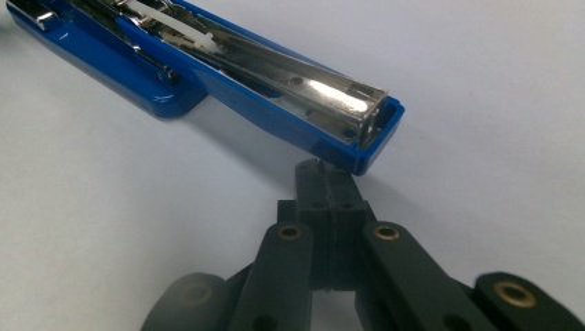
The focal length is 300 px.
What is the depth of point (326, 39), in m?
0.16
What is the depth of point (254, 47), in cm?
10.5
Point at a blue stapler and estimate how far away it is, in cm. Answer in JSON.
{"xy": [167, 53], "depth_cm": 11.0}
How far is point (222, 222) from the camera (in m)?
0.11
